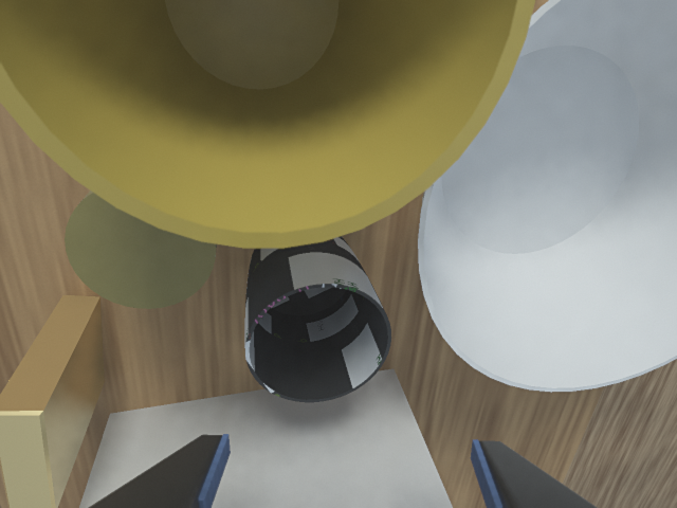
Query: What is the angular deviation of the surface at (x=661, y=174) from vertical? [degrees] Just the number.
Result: 28
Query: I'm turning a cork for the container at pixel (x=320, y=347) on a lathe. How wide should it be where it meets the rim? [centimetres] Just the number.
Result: 4
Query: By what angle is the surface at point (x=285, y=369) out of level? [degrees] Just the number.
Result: 89
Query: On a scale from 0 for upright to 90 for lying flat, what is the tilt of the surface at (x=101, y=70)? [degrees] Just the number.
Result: 8
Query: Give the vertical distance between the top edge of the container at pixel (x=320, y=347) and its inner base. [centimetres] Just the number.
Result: 5
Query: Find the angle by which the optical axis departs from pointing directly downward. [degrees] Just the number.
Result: 29
